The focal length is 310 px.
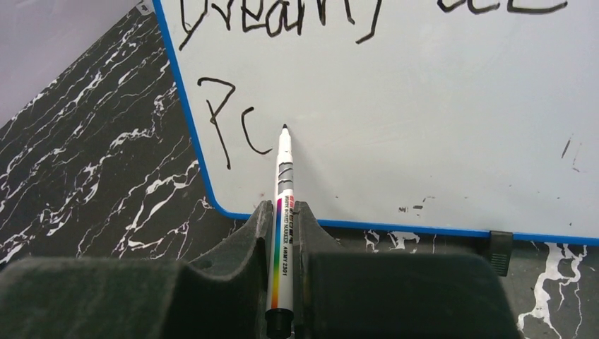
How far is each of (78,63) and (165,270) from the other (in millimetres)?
637

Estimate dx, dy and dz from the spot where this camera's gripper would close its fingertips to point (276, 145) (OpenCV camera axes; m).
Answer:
(-0.009, -0.037, 0.073)

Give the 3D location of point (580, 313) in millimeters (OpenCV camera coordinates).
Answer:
(180, 91, 195)

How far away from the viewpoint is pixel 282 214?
0.132 metres

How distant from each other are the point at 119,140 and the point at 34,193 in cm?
12.9

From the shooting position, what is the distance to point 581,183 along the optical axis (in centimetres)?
18.3

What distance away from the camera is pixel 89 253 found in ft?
1.054

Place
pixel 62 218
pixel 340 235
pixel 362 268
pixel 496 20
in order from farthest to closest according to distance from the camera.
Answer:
pixel 62 218 > pixel 340 235 > pixel 496 20 > pixel 362 268

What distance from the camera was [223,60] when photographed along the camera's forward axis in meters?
0.202

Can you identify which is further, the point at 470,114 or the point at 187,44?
the point at 187,44

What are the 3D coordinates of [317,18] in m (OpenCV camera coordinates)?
(0.010, -0.089, 0.177)

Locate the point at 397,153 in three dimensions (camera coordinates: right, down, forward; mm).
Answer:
(65, -13, 204)

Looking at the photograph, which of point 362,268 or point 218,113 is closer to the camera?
point 362,268

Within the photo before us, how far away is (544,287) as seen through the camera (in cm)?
20.6

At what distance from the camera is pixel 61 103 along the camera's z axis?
47.4 cm

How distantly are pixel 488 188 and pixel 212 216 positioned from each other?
237 millimetres

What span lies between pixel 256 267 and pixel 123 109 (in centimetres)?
43.9

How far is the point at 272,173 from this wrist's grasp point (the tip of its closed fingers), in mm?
88

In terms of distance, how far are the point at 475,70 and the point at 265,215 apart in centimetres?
14.2

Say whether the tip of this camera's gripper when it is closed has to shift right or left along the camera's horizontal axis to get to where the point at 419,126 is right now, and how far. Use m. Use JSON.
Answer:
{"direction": "right", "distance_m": 0.083}

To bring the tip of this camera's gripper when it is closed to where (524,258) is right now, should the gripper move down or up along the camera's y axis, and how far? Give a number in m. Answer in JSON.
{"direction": "down", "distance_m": 0.044}

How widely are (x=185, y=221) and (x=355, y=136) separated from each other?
198mm

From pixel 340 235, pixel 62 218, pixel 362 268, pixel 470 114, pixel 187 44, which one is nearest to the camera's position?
pixel 362 268

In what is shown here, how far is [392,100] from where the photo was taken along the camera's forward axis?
0.188 m

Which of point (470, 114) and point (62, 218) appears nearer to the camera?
point (470, 114)

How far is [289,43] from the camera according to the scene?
7.36 inches

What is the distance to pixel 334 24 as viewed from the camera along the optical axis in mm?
176
